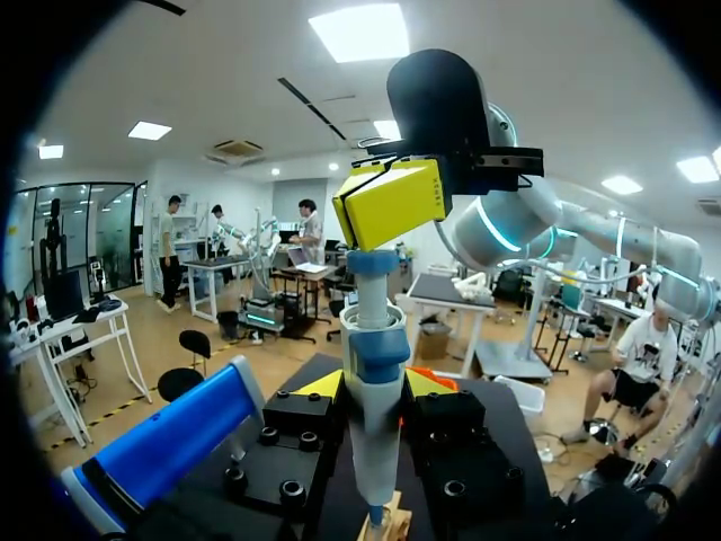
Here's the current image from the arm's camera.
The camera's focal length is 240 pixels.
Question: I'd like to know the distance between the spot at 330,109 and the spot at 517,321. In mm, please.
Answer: 4256

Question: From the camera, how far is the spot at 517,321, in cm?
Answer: 357.4

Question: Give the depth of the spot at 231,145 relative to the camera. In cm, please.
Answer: 296.3

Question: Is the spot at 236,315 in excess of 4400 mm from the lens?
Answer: no

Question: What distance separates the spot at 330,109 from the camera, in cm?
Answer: 221.2

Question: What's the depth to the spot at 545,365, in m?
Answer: 1.914

